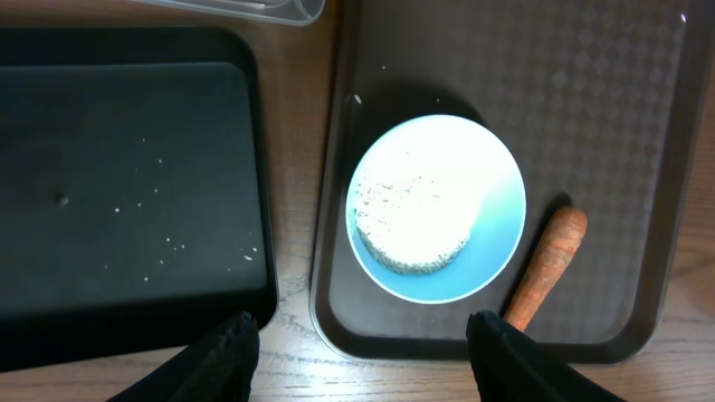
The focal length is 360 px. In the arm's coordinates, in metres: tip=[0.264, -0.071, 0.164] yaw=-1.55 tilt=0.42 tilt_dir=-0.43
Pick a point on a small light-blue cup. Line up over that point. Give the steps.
Small light-blue cup: at (442, 286)
Spot straight below the gripper: (313, 229)
Gap right in the picture ≈ 0.091 m
Gap up in the picture ≈ -0.039 m
Picture right, in the arm's axes = (cos(yaw), sin(yaw)) = (cos(-1.55), sin(-1.55)) = (0.021, -1.000)
Picture up, in the arm's axes = (-sin(yaw), cos(yaw)) = (1.000, 0.021)
Move = gap right × picture right + gap up × picture up = 0.091 × (0.021, -1.000) + (-0.039) × (1.000, 0.021) = (-0.037, -0.092) m
New position = tip + move = (0.264, -0.071) + (-0.037, -0.092) = (0.227, -0.163) m
Length of the move = √((-0.037)² + (-0.092)²) = 0.099 m
Lined up before the move (within 0.02 m)? 0.099 ≥ 0.02, so no
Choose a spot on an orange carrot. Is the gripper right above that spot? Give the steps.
Orange carrot: at (564, 232)
Spot straight below the gripper: (313, 229)
Gap right in the picture ≈ 0.185 m
Gap up in the picture ≈ -0.002 m
Picture right, in the arm's axes = (cos(yaw), sin(yaw)) = (cos(-1.55), sin(-1.55)) = (0.021, -1.000)
Picture up, in the arm's axes = (-sin(yaw), cos(yaw)) = (1.000, 0.021)
Move = gap right × picture right + gap up × picture up = 0.185 × (0.021, -1.000) + (-0.002) × (1.000, 0.021) = (0.002, -0.185) m
New position = tip + move = (0.264, -0.071) + (0.002, -0.185) = (0.266, -0.256) m
Length of the move = √(0.002² + (-0.185)²) = 0.185 m
Lined up (within 0.02 m)? 0.185 ≥ 0.02, so no
